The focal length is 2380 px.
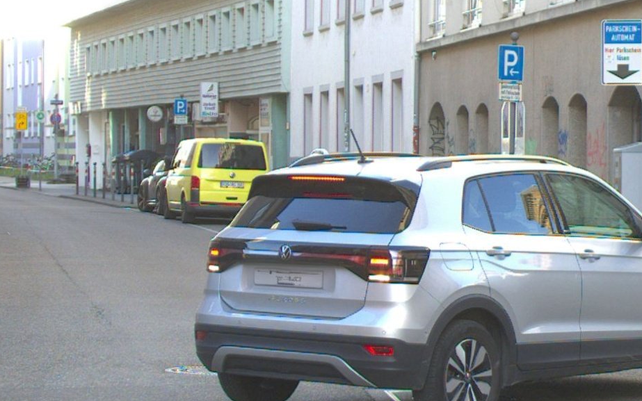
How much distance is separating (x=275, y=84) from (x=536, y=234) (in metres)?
49.5

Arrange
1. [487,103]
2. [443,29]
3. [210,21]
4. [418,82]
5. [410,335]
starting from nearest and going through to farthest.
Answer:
[410,335]
[487,103]
[443,29]
[418,82]
[210,21]

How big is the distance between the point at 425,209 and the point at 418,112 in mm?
34005

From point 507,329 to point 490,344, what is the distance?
0.16m

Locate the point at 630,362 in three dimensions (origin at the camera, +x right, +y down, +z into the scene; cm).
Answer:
(190, 99, 1456)

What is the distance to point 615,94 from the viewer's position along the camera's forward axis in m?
31.1

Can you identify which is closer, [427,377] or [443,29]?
[427,377]

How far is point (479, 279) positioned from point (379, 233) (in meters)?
0.63

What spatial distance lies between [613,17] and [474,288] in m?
18.4

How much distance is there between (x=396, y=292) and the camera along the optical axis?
521 inches

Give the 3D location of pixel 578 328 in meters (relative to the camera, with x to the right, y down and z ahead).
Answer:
(1.52, 0.76, 14.10)

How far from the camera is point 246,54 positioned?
66.9 metres

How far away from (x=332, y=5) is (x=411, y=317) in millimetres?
45215

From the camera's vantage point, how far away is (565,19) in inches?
1339

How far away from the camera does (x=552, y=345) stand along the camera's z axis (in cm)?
1387

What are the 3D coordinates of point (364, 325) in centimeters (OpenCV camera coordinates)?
(24, 69, 1330)

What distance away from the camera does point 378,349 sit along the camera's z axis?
43.4 feet

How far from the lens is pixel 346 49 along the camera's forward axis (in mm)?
55676

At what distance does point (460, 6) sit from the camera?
43376mm

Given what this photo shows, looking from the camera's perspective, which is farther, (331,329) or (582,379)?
(582,379)

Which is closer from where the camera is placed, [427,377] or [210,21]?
[427,377]

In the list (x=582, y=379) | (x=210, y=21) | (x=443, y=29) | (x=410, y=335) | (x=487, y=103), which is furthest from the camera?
(x=210, y=21)

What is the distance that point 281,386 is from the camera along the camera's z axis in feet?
47.3
